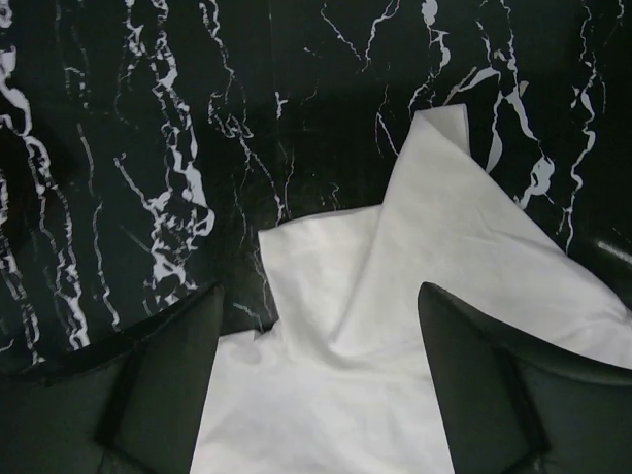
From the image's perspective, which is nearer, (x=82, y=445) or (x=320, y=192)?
(x=82, y=445)

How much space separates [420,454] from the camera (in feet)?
0.901

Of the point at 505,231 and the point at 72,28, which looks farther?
the point at 72,28

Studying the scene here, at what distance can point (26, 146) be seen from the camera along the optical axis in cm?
31.9

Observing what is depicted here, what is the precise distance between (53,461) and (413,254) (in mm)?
212

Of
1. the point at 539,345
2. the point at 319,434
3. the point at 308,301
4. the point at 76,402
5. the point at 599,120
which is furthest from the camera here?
the point at 319,434

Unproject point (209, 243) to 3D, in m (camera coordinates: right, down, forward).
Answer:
(-0.076, 0.005, 0.290)

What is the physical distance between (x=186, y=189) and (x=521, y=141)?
0.217 m

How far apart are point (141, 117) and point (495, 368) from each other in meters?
0.281

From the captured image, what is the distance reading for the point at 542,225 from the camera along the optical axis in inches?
8.90

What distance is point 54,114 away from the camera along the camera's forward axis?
0.306 m

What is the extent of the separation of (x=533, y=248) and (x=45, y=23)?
1.186 feet

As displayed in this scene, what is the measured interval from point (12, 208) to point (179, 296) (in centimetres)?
16.6

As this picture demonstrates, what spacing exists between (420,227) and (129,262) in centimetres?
22.1

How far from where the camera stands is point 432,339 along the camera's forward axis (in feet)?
0.424

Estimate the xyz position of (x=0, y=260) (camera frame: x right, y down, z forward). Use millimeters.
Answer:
(-275, 20, 353)

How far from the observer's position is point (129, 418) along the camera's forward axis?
0.079 m

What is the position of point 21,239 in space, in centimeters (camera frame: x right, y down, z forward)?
(-24.9, 0.2, 34.1)

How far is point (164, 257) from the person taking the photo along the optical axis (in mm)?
304

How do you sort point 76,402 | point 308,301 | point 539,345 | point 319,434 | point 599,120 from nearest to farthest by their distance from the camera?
1. point 76,402
2. point 539,345
3. point 599,120
4. point 308,301
5. point 319,434

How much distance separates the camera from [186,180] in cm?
28.5

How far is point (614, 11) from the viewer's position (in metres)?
0.198

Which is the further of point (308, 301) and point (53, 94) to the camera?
point (53, 94)
